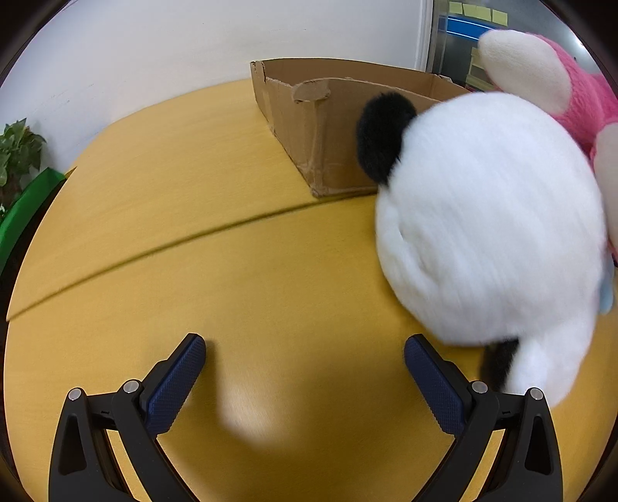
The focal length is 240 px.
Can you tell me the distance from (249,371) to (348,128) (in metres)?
0.18

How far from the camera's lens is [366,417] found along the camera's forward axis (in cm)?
11.8

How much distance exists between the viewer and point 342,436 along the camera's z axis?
0.11 metres

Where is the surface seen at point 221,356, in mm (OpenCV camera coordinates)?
(-55, 60, 143)

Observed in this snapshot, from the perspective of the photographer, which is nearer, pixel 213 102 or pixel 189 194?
pixel 189 194

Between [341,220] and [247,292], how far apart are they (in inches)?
4.14

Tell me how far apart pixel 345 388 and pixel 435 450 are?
0.255 feet

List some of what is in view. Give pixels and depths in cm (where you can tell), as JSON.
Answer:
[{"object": "shallow brown cardboard box", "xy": [321, 128], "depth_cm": 14.8}, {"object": "yellow wood-grain table", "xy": [193, 270], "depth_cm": 18.4}, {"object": "leafy plant", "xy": [16, 155]}, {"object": "pink plush", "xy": [579, 97]}]

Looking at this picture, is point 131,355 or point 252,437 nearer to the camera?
point 252,437

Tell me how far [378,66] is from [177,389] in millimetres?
599

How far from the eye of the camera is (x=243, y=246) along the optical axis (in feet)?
0.65

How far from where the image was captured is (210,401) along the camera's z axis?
12.5cm

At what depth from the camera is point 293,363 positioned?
0.14 metres

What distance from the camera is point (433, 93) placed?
0.40 meters

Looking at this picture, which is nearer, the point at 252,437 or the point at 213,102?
the point at 252,437

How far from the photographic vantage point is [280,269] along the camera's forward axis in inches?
7.21

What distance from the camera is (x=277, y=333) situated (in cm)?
15.3

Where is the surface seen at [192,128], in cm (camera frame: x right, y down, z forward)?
(-22.4, -27.4, 38.1)
